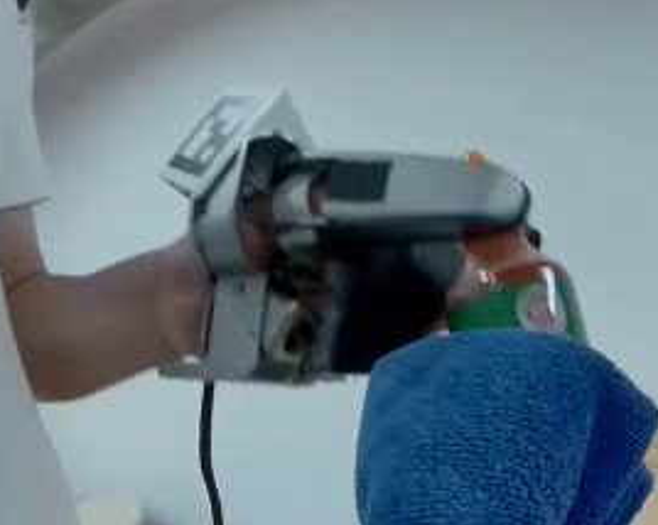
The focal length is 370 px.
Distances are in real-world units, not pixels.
line length pixel 244,374 to pixel 293,496 ... 85.3 cm
closer to viewer pixel 394,239 vs pixel 249,482 ... pixel 394,239
point-to-point distance pixel 249,482–pixel 394,239 ... 95.7 cm
farther one between pixel 298,153 and pixel 303,425 ... pixel 303,425
farther target (pixel 244,374, pixel 433,136) ... pixel 433,136
